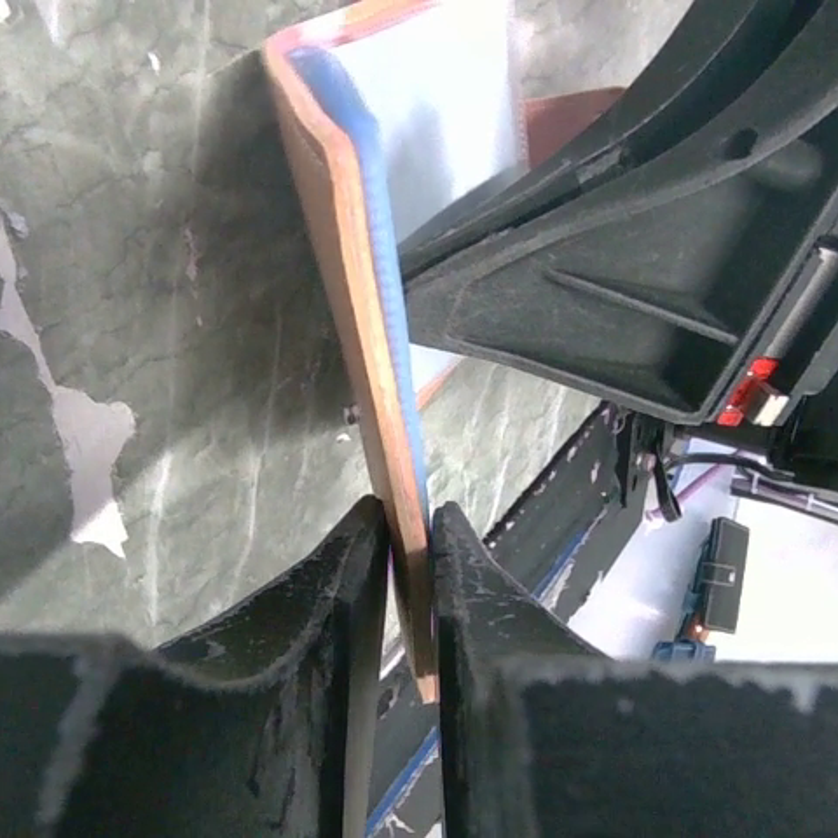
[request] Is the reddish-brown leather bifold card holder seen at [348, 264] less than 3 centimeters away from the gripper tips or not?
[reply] no
